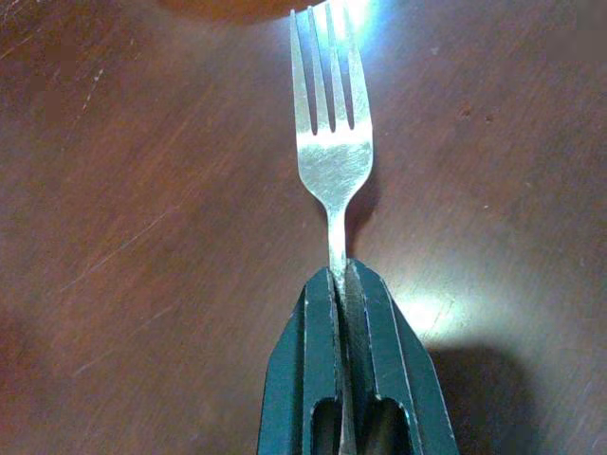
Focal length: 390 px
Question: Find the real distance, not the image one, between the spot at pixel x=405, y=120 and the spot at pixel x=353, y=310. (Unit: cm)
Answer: 8.2 centimetres

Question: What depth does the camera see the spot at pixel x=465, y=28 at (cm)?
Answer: 14.7 centimetres

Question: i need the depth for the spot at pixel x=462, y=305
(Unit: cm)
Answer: 11.4 centimetres

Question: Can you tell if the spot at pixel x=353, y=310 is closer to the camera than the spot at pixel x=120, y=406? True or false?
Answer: true

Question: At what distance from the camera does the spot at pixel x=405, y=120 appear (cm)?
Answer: 14.0 centimetres

